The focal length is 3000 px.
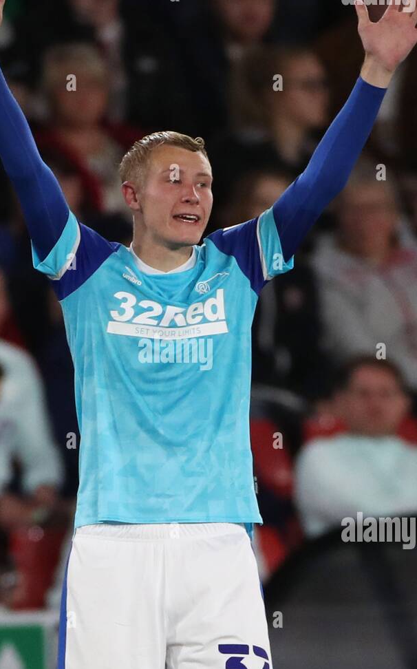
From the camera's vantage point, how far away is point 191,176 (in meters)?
7.93

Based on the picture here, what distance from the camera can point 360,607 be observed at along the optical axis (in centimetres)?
1381

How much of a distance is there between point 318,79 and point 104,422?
30.0 ft

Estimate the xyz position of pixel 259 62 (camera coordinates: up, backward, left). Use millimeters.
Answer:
(1476, -16374, -275)

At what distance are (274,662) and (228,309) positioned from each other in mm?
6080

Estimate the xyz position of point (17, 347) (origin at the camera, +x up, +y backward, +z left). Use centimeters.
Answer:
(-6, -1446, 92)

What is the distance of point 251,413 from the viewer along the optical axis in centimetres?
1412

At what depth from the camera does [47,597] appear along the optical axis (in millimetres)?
13530

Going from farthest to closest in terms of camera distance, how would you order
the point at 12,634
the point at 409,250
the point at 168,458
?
1. the point at 409,250
2. the point at 12,634
3. the point at 168,458

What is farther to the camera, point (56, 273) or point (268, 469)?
point (268, 469)

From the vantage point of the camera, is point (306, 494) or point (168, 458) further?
point (306, 494)

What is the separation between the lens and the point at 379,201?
1581 centimetres

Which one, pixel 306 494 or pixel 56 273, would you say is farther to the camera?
pixel 306 494

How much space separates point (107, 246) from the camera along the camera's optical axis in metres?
8.02

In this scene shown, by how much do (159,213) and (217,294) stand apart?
0.28 meters

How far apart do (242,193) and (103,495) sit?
773 centimetres

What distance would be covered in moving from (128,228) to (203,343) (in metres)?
7.01

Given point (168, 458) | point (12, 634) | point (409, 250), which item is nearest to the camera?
point (168, 458)

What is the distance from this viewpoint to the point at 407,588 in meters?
13.9

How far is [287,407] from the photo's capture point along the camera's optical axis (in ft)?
47.1

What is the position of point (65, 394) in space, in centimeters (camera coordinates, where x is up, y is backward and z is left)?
(-28, -1406, 67)

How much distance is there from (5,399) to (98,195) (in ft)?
5.11

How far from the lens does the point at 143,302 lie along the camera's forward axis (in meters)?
7.74
